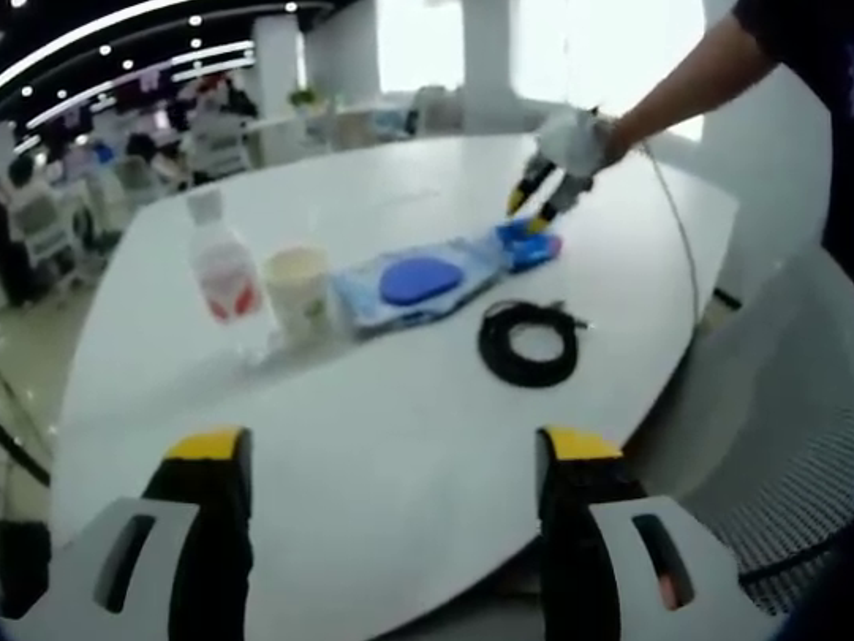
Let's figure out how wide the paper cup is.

55 millimetres.

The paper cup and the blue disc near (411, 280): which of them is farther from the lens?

The blue disc.

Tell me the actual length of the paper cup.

96 millimetres.

